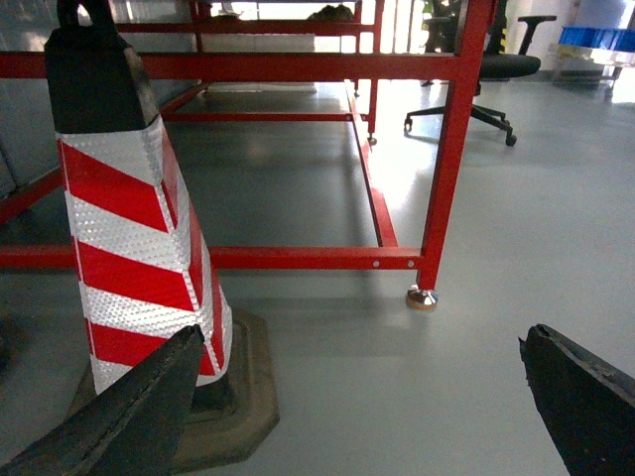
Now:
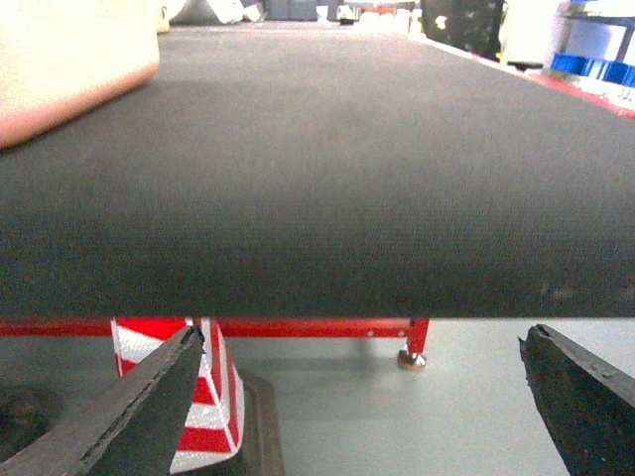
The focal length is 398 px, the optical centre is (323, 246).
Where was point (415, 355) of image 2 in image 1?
[425, 292]
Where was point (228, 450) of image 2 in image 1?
[212, 373]
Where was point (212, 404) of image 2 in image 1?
[192, 311]
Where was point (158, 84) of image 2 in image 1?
out of view
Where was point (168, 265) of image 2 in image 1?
out of view
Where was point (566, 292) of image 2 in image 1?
out of view
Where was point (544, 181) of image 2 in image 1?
out of view
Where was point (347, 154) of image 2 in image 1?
out of view
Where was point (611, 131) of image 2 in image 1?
out of view
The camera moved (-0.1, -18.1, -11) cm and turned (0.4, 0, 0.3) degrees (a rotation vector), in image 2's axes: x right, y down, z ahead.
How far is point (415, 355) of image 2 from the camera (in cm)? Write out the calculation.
In image 1: (425, 292)
Lens distortion: small
Corrected for the turn = (425, 292) rotated by (-0.4, 0, -0.3) degrees = (425, 294)
Parallax in y = 294 - 355 = -61 px
Pixels from centre = 294 - 246 = 48 px
Depth = (focal length * move down - pixels from centre * move ahead) / parallax = (398 * (-18.1) - 48 * (-11)) / (-61) = (-7203.8 - (-528)) / (-61) = -6675.8 / (-61) = 109.4 cm
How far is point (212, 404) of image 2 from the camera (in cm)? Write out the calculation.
In image 1: (192, 311)
Lens distortion: small
Corrected for the turn = (192, 311) rotated by (-0.4, 0, -0.3) degrees = (192, 315)
Parallax in y = 315 - 404 = -89 px
Pixels from centre = 315 - 246 = 69 px
Depth = (focal length * move down - pixels from centre * move ahead) / parallax = (398 * (-18.1) - 69 * (-11)) / (-89) = (-7203.8 - (-759)) / (-89) = -6444.8 / (-89) = 72.4 cm
